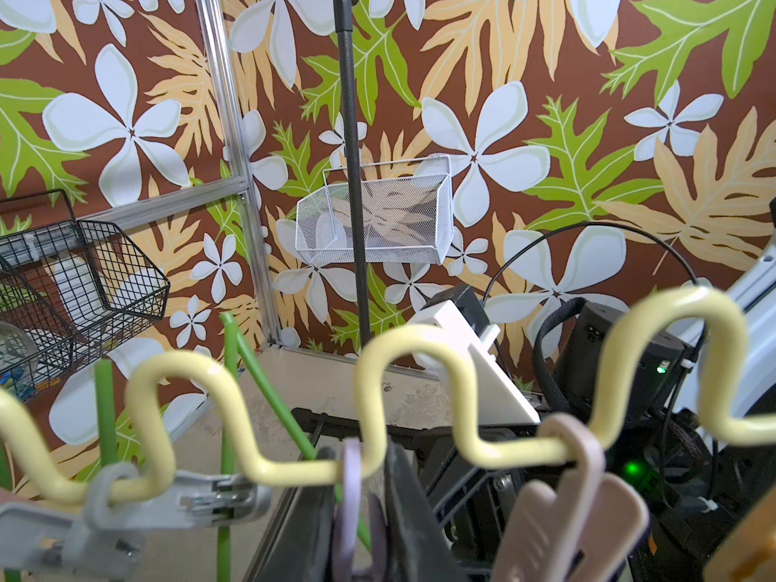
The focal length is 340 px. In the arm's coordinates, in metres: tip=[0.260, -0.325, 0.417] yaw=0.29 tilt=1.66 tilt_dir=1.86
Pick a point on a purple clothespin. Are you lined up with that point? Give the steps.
Purple clothespin: at (351, 505)
Spot straight below the gripper: (364, 466)
Error right in the image ≈ -0.002 m
Error up in the image ≈ -0.019 m
Image right, in the arm's axes = (cos(yaw), sin(yaw)) = (cos(0.29), sin(0.29)) = (0.958, 0.286)
Image up, in the arm's axes = (-sin(yaw), cos(yaw)) = (-0.286, 0.958)
Move = error right × image right + error up × image up = -0.002 × (0.958, 0.286) + (-0.019) × (-0.286, 0.958) = (0.004, -0.019) m
Goal = tip + move = (0.260, -0.325) + (0.004, -0.019) = (0.264, -0.344) m
Distance to move = √(0.004² + (-0.019)²) = 0.019 m
Lined up (within 0.02 m)? 0.019 < 0.02, so yes
